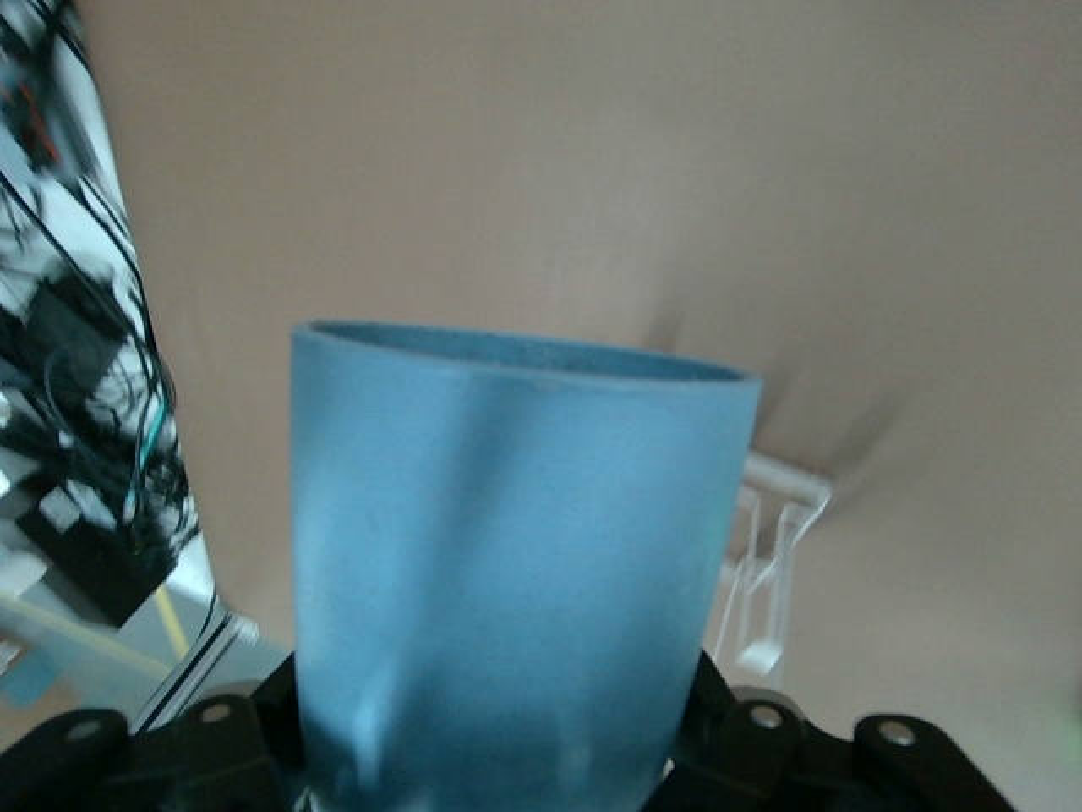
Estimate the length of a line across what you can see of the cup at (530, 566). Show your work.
Real size ~ 7.1 cm
Edge pixels: (293, 566), (719, 566)
Size in pixels = 719 - 293 = 426 px
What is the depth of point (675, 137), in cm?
37.7
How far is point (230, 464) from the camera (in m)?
0.76
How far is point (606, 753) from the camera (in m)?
0.10
